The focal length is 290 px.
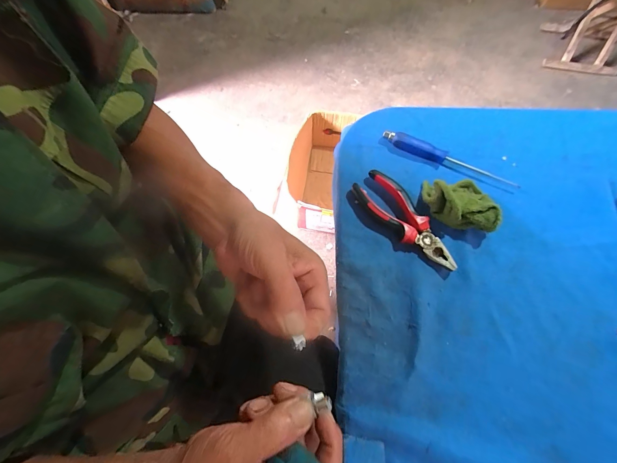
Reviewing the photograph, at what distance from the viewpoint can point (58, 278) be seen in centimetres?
20.9

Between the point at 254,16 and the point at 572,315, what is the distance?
1855 millimetres

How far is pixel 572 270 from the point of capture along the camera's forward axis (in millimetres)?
362

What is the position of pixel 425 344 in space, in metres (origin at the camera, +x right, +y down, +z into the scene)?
(0.132, 0.128, 0.325)

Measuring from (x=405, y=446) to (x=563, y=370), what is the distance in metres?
0.197

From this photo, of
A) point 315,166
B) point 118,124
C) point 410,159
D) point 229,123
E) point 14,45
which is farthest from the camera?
point 229,123

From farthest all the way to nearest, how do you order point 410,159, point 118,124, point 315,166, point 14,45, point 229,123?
point 229,123 → point 315,166 → point 410,159 → point 118,124 → point 14,45

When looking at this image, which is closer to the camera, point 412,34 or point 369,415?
point 369,415

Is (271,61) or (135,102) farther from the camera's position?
(271,61)

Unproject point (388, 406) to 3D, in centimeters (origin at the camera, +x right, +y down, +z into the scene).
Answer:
(8.5, 18.6, 30.7)

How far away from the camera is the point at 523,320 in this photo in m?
0.340

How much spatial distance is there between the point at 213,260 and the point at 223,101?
1.107 metres

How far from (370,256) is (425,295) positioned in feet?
0.261

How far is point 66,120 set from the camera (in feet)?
0.753

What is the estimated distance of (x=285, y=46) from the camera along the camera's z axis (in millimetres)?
1451

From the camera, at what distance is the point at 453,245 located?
371 mm

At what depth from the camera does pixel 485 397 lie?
0.315 meters

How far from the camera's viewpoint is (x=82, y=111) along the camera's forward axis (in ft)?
0.774

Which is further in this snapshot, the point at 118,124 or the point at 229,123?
the point at 229,123

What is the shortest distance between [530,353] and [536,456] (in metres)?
0.099

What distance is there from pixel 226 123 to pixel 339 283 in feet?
3.744

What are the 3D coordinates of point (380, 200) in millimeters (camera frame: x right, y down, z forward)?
(97, -43, 390)

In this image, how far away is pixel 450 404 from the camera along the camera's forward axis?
31.4cm
